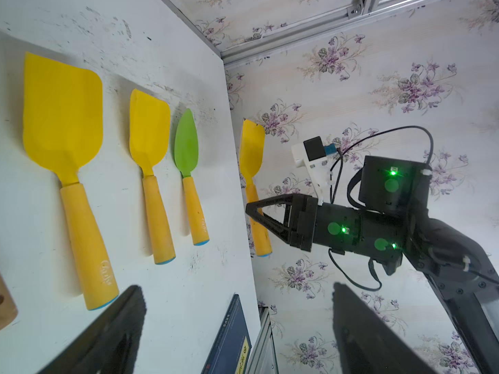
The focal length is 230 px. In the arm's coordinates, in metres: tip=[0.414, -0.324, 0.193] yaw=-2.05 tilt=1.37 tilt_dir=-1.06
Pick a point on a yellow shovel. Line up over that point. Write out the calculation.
Yellow shovel: pixel (63, 131)
Going straight down, the gripper lands at: (15, 296)
Error right in the picture ≈ -0.003 m
Error up in the picture ≈ 0.120 m
Picture right, in the arm's axes = (cos(yaw), sin(yaw)) = (cos(-2.05), sin(-2.05)) = (-0.461, -0.887)
Picture up, in the arm's axes = (-sin(yaw), cos(yaw)) = (0.887, -0.461)
Move = error right * picture right + error up * picture up = -0.003 * (-0.461, -0.887) + 0.120 * (0.887, -0.461) = (0.108, -0.053) m
Target = tip + move = (0.414, -0.324) + (0.108, -0.053) = (0.522, -0.377) m
Length of the move = sqrt(0.108^2 + (-0.053)^2) = 0.120 m
Already lined up (within 0.02 m)? 0.120 >= 0.02, so no
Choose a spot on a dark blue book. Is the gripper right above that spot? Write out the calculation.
Dark blue book: pixel (232, 346)
Going straight down, the gripper lands at: (15, 296)
Error right in the picture ≈ 0.406 m
Error up in the picture ≈ -0.080 m
Picture right, in the arm's axes = (cos(yaw), sin(yaw)) = (cos(-2.05), sin(-2.05)) = (-0.461, -0.887)
Picture up, in the arm's axes = (-sin(yaw), cos(yaw)) = (0.887, -0.461)
Move = error right * picture right + error up * picture up = 0.406 * (-0.461, -0.887) + (-0.080) * (0.887, -0.461) = (-0.258, -0.323) m
Target = tip + move = (0.414, -0.324) + (-0.258, -0.323) = (0.156, -0.647) m
Length of the move = sqrt((-0.258)^2 + (-0.323)^2) = 0.413 m
Lined up (within 0.02 m)? 0.413 >= 0.02, so no
